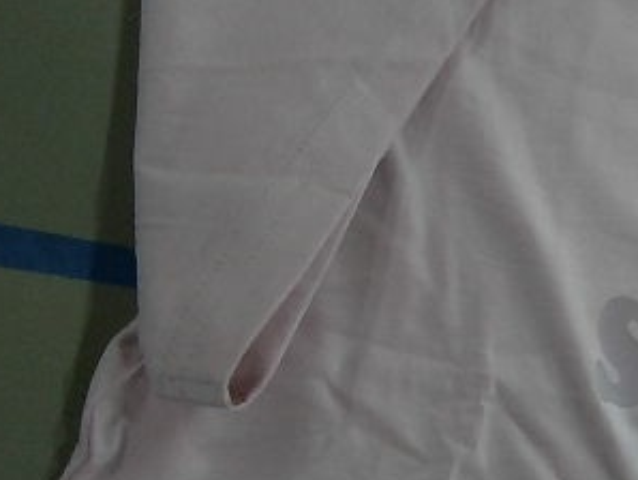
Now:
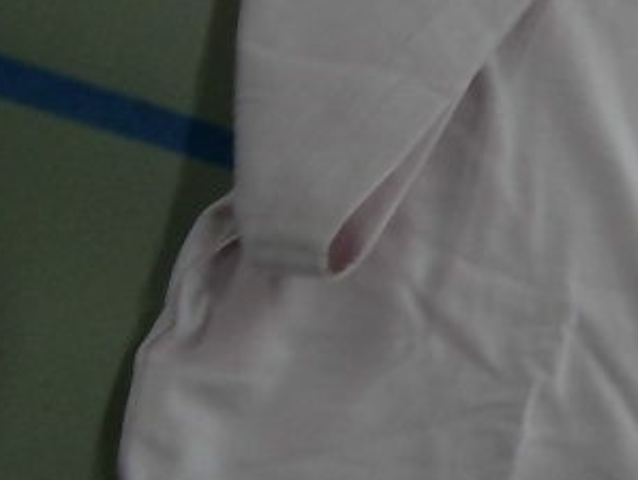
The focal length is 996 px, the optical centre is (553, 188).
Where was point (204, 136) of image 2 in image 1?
[110, 258]
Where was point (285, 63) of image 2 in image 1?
[181, 178]
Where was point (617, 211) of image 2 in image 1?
[532, 275]
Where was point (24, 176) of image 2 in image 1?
out of view
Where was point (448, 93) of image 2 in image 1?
[352, 182]
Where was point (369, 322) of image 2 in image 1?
[286, 423]
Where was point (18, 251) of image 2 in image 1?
out of view
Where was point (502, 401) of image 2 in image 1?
out of view
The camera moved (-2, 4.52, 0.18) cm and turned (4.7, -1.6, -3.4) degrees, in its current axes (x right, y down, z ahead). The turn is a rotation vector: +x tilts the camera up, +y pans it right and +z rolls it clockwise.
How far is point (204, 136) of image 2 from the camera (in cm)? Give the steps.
In image 1: (110, 258)
Lens distortion: small
Corrected for the turn = (110, 258) rotated by (-4.7, 1.6, 3.4) degrees = (134, 314)
Disparity in y = 314 - 136 = 178 px
Pixels from centre = 314 - 188 = 126 px
Depth = (focal length * move down - pixels from centre * move ahead) / disparity = (996 * 4.52 - 126 * 0.18) / 178 = (4501.92 - 22.68) / 178 = 4479.24 / 178 = 25.2 cm
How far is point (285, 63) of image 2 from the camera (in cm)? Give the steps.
In image 1: (181, 178)
Lens distortion: small
Corrected for the turn = (181, 178) rotated by (-4.7, 1.6, 3.4) degrees = (211, 238)
Disparity in y = 238 - 63 = 175 px
Pixels from centre = 238 - 188 = 50 px
Depth = (focal length * move down - pixels from centre * move ahead) / disparity = (996 * 4.52 - 50 * 0.18) / 175 = (4501.92 - 9) / 175 = 4492.92 / 175 = 25.7 cm
